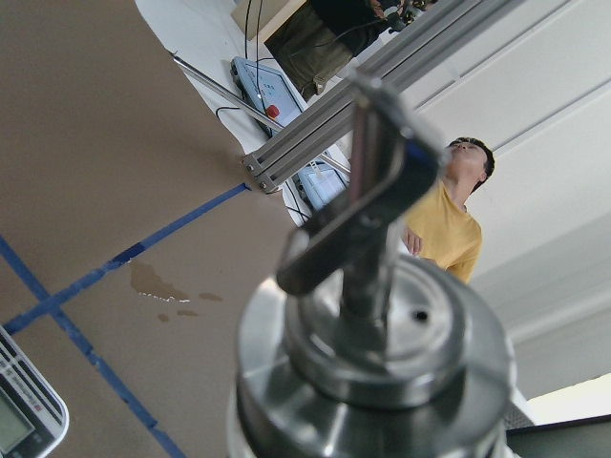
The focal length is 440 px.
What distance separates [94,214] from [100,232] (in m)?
0.02

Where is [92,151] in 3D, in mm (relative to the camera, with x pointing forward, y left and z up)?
(462, 225, 80)

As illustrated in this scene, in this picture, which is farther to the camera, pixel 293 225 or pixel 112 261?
pixel 293 225

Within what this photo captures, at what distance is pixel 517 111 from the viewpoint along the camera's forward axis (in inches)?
87.80

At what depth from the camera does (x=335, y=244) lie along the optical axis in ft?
0.41

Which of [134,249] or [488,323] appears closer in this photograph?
[488,323]

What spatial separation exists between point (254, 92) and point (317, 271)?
3.110ft

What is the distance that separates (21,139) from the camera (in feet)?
1.33

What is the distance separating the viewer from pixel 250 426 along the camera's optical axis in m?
0.14

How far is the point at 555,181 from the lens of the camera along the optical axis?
2286mm

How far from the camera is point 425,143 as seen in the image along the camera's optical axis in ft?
0.35

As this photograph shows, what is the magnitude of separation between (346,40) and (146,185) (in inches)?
50.16

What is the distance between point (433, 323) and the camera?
0.452 feet

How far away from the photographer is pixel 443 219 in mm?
1578

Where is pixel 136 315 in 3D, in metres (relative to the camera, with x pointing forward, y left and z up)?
(0.402, 0.155, -0.080)

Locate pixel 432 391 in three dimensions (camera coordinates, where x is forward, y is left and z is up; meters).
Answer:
(0.127, -0.036, -0.047)

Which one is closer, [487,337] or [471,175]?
[487,337]

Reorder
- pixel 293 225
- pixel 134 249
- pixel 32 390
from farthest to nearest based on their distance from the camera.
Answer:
pixel 293 225, pixel 134 249, pixel 32 390

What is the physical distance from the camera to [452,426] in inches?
4.89

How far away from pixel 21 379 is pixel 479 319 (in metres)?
0.29

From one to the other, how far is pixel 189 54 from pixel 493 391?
0.95 meters

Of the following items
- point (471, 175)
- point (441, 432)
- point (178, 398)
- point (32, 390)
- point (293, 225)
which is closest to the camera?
point (441, 432)

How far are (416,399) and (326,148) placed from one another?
0.52 m
